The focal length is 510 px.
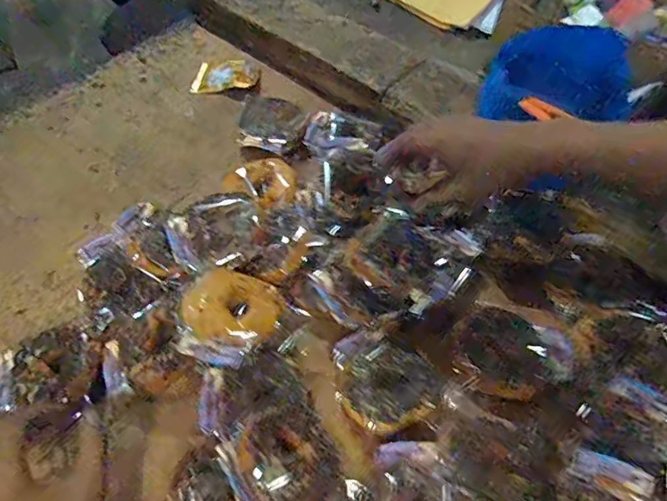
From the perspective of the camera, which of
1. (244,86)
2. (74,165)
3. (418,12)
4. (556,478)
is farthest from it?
(418,12)

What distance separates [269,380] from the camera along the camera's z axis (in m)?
0.455

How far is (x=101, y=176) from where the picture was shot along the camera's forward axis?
66.2cm

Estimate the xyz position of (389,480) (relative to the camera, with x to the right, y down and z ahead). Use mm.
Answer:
(46, 190, 417)

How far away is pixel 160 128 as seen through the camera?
0.726 metres

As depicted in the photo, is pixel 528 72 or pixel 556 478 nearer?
pixel 556 478

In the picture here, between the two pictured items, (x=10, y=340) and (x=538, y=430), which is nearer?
(x=538, y=430)

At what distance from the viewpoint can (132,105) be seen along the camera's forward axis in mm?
756

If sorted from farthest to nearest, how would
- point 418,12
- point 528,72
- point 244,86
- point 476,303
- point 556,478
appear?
point 418,12
point 244,86
point 528,72
point 476,303
point 556,478

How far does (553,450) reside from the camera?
1.444 ft

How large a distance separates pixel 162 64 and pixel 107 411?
56.9cm

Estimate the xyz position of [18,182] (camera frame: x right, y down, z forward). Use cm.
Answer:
(-40.4, -8.7, 65.0)

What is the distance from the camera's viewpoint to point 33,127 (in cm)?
71.5

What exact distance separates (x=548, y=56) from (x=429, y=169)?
0.621 feet

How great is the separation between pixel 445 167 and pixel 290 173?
0.619ft

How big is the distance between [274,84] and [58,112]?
0.318m

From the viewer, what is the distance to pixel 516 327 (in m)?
0.513

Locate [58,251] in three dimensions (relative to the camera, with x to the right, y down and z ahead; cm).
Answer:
(-32.2, 0.1, 59.3)

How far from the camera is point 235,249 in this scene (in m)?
0.530

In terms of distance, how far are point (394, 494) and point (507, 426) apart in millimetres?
124

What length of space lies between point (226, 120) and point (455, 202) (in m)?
0.351

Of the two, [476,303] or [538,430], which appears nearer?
[538,430]

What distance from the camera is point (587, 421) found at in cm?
45.1
